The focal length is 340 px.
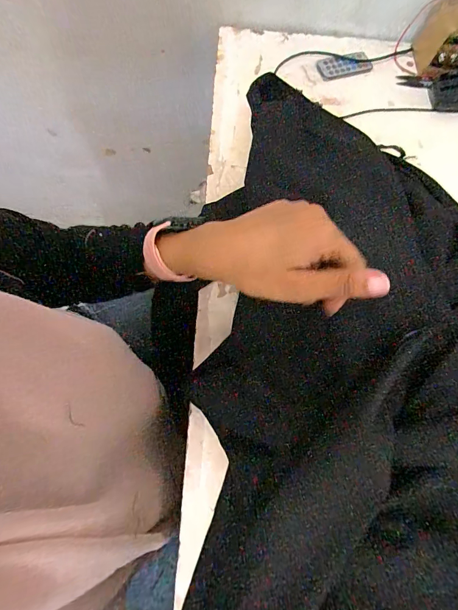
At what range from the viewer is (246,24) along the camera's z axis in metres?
0.479

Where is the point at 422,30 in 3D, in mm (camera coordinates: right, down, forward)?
(291, -416, 461)

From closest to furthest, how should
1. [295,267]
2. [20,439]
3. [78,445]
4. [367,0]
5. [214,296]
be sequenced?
[20,439] < [78,445] < [295,267] < [214,296] < [367,0]

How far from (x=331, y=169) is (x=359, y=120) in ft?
0.382

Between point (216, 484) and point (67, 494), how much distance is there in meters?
0.186

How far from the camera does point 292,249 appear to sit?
0.233 metres

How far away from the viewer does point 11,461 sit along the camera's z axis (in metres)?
0.172

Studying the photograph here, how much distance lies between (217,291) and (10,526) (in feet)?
0.901

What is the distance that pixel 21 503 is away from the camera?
0.174m

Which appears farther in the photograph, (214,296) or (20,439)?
(214,296)

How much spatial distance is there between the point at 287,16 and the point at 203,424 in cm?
58.0

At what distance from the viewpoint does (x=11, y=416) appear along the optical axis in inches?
6.78

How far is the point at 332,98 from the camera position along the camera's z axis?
0.461m

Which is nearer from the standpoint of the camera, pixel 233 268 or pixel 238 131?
pixel 233 268

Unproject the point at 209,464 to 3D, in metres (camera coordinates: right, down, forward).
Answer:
(-0.018, 0.150, 0.359)

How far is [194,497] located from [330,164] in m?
0.395

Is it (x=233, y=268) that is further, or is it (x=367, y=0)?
(x=367, y=0)

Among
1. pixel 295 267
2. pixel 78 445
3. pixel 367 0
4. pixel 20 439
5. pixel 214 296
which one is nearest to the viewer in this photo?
pixel 20 439

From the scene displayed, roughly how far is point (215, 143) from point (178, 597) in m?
0.493

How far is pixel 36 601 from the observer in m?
0.180

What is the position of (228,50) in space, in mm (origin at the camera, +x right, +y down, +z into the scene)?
(-1, -397, 486)

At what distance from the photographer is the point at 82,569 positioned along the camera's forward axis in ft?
0.676

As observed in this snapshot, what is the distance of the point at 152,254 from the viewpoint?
283mm
